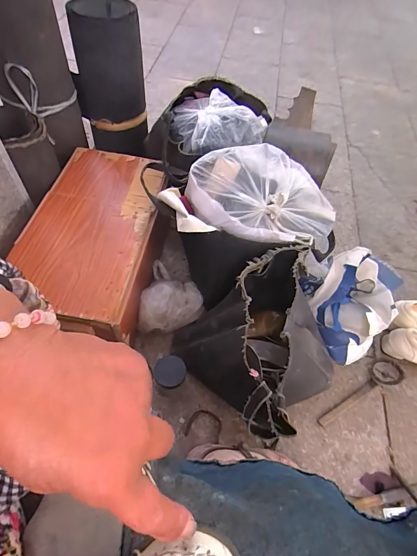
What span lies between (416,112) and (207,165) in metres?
1.131

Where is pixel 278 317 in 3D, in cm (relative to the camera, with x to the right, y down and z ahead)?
(14.8, 8.4, 68.1)

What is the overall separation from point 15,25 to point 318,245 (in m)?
0.745

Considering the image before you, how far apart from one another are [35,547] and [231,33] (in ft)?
6.451

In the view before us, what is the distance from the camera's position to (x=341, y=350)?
724 millimetres

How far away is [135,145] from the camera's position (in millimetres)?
961

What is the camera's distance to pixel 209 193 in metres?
0.634

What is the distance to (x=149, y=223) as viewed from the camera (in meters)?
0.711

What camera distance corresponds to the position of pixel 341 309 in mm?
678

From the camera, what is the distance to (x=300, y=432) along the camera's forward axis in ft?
2.186

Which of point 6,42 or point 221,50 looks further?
point 221,50

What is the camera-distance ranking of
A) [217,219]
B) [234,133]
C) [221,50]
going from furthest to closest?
1. [221,50]
2. [234,133]
3. [217,219]

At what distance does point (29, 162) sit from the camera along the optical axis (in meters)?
0.694

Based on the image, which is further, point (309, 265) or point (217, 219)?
point (309, 265)

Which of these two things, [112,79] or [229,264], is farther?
[112,79]

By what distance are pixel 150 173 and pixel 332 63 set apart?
125.6cm

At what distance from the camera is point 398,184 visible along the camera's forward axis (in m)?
1.096

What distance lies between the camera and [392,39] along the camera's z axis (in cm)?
139.7

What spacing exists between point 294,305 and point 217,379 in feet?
0.632

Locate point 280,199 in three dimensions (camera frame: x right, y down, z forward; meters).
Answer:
(0.137, -0.151, 0.614)

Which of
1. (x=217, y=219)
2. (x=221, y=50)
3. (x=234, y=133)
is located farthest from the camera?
(x=221, y=50)

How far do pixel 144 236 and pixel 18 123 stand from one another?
0.355m

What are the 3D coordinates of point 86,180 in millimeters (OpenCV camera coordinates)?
(-287, -229, 755)
